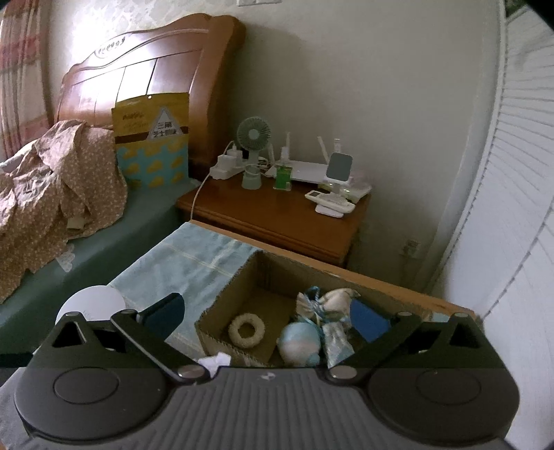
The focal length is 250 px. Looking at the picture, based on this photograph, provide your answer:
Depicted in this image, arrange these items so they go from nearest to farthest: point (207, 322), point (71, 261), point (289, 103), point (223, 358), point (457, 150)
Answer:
1. point (223, 358)
2. point (207, 322)
3. point (71, 261)
4. point (457, 150)
5. point (289, 103)

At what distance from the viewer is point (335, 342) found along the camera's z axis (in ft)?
0.823

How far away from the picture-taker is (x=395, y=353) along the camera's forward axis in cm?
6.4

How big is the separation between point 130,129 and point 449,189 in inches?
40.56

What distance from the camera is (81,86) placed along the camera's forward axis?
111.3 centimetres

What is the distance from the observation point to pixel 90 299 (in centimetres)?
24.2

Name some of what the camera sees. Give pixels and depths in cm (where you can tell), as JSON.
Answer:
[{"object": "blue-and-white plush", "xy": [300, 343], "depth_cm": 25.0}, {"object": "pale fuzzy ring", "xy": [247, 331]}]

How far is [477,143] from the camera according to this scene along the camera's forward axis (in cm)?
54.9

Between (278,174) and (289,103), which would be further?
(289,103)

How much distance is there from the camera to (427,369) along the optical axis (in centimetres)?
5.2

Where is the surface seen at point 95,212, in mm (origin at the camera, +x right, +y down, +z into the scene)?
(-516, -75, 641)

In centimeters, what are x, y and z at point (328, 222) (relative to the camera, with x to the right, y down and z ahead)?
(14.8, -3.9, 63.4)

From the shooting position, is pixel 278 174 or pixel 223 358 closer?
pixel 223 358

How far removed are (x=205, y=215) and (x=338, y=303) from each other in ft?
1.564

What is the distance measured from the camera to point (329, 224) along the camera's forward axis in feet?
2.055

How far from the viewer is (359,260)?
99.2cm

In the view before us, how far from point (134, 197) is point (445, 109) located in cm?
100.4

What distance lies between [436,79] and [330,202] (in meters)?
0.525
